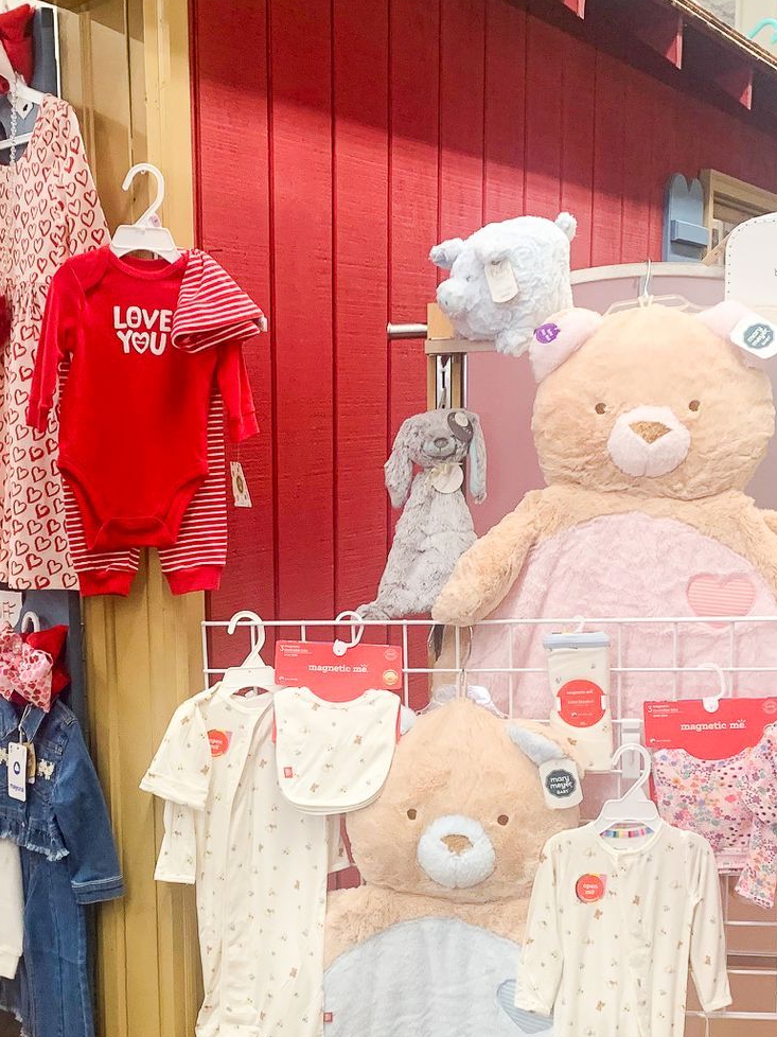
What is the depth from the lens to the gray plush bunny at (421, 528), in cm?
215.6
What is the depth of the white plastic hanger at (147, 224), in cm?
197.6
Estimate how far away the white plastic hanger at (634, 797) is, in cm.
180.3
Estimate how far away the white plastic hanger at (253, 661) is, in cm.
201.2
